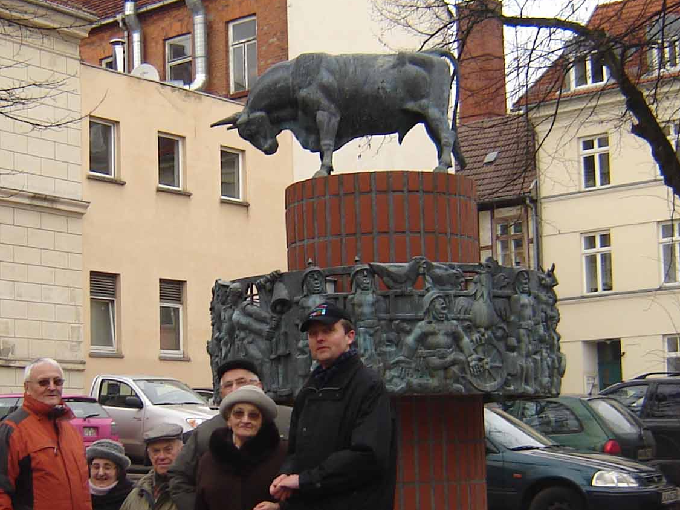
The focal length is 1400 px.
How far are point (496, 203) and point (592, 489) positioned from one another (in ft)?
99.9

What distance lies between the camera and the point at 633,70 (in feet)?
90.2

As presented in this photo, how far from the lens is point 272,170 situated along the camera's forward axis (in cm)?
3646

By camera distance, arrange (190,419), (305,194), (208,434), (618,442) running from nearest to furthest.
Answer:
(208,434) < (305,194) < (618,442) < (190,419)

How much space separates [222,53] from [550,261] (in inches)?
542

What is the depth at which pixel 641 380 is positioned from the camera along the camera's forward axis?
23.5m

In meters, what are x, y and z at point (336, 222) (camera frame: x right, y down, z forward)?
(-0.02, -0.19, 8.15)

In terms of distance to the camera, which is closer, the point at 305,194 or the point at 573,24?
the point at 305,194

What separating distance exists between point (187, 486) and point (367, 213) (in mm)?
2027

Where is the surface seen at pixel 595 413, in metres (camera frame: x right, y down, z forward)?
(3.44, 2.15, 19.07)

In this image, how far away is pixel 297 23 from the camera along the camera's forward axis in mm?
36184

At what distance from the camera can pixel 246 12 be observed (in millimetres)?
36700

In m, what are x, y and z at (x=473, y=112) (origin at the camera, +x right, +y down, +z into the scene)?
(4.46, -4.76, 47.51)

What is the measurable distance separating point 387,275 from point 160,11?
32.5 metres

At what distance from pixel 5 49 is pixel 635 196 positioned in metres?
20.9

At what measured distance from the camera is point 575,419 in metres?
18.8

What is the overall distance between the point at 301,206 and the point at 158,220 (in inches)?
976

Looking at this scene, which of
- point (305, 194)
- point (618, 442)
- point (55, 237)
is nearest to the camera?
point (305, 194)

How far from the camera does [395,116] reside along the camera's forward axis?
28.0 ft

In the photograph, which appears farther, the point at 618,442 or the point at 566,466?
the point at 618,442

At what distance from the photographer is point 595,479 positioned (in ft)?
49.6

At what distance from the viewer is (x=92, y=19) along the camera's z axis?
101ft

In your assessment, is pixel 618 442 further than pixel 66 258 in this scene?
No
